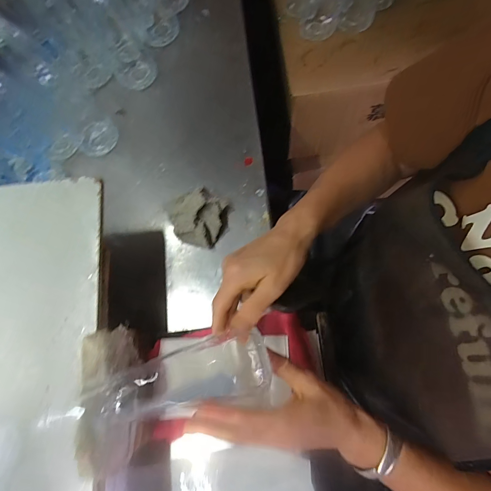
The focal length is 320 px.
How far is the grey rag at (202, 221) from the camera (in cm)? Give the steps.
Opposite edges: (167, 211), (229, 211)
Actual span ≈ 9.0 cm
Span in the image = 229 − 167 = 62 px
Depth = focal length × actual span ÷ span in the image = 320 × 9.0 ÷ 62 = 46.5 cm
